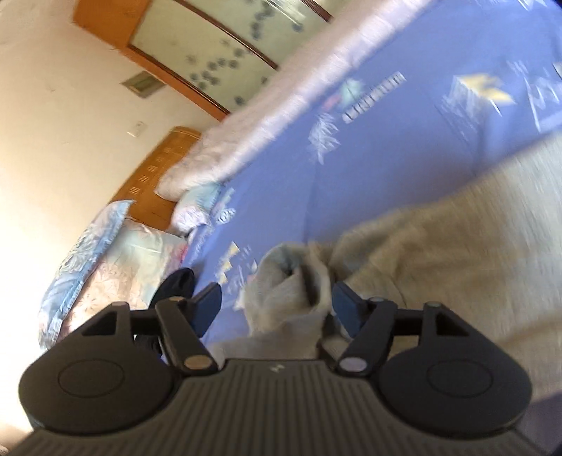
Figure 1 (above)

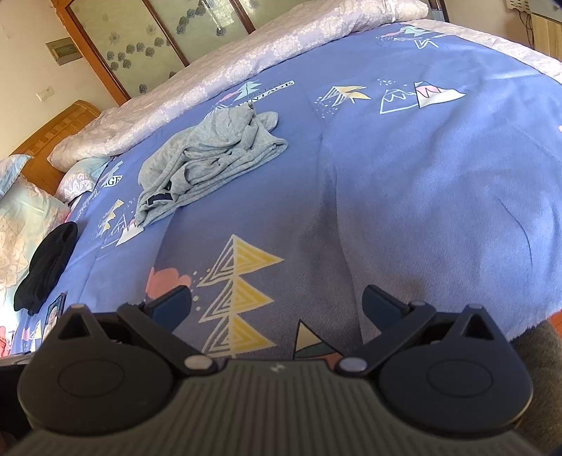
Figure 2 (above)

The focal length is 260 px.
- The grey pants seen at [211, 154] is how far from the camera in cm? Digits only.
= 36.5
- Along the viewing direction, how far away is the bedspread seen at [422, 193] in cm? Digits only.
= 21.2
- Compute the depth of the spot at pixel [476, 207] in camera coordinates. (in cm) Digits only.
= 17.5
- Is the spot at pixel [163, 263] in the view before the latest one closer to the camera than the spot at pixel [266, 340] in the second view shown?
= No
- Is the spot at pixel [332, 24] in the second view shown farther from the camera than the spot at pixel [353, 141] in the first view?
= Yes
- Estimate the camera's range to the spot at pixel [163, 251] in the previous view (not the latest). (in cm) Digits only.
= 99.4
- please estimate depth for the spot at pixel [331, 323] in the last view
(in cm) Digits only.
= 17.3
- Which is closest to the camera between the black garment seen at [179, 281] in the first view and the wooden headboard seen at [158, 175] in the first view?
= black garment
